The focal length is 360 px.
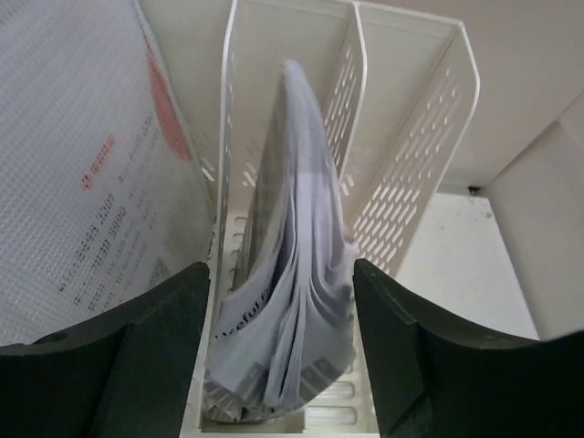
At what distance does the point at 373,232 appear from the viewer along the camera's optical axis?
1.266 feet

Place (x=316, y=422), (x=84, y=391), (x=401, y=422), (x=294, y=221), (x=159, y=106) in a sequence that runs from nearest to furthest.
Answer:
(x=84, y=391)
(x=401, y=422)
(x=294, y=221)
(x=159, y=106)
(x=316, y=422)

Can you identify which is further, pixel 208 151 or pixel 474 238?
pixel 474 238

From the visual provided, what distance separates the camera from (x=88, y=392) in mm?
62

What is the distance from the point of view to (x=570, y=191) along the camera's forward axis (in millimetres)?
429

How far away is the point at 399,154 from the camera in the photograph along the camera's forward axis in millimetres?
340

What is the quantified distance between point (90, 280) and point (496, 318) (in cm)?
45.1

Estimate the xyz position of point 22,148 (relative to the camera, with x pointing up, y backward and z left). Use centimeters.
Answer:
(3.1, -15.0, 11.5)

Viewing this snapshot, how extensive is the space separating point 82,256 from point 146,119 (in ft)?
0.353

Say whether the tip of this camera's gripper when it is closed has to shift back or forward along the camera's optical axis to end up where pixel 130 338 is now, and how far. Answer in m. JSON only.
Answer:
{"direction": "back", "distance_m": 0.071}

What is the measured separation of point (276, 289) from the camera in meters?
0.136

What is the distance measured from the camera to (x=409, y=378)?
79 mm

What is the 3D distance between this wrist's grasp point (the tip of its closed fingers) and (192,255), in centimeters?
23.7

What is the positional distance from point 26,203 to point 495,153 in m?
0.547

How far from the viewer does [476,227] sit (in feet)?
1.713

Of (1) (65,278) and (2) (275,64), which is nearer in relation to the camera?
(1) (65,278)

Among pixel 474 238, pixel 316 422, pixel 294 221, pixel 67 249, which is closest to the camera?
pixel 294 221

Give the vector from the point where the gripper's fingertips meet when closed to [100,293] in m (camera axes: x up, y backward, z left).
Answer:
(-0.024, -0.064, 0.110)

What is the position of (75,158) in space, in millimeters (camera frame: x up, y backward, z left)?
(32, -182, 111)

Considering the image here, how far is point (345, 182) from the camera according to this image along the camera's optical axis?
414 millimetres

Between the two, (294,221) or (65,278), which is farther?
(65,278)

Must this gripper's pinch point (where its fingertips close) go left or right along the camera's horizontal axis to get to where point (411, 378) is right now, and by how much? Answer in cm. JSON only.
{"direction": "right", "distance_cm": 3.1}

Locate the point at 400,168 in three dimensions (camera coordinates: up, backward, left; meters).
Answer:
(0.050, -0.335, -0.099)

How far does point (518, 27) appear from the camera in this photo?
35.5 centimetres

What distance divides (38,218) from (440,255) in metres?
0.451

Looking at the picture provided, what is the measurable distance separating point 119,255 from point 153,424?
0.162 meters
